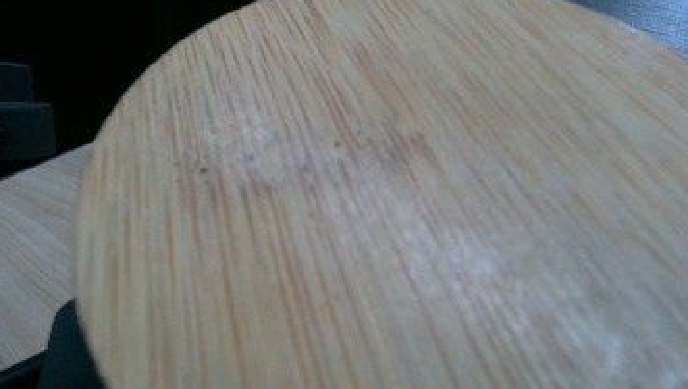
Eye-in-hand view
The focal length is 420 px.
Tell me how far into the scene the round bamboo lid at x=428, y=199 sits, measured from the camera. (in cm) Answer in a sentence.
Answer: Seen from the camera, the round bamboo lid at x=428, y=199 lies at a depth of 5.9 cm.
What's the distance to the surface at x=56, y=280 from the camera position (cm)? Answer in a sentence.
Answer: In this image, the depth of the surface at x=56, y=280 is roughly 29.9 cm.
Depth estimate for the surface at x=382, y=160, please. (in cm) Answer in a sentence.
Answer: The range from the camera to the surface at x=382, y=160 is 6.3 cm.
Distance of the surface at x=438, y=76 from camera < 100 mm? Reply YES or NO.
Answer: YES
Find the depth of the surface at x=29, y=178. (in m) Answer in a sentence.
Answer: The estimated depth of the surface at x=29, y=178 from the camera is 0.376 m.
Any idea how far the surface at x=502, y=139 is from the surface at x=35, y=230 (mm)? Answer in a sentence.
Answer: Taking depth into account, the surface at x=502, y=139 and the surface at x=35, y=230 are 382 mm apart.
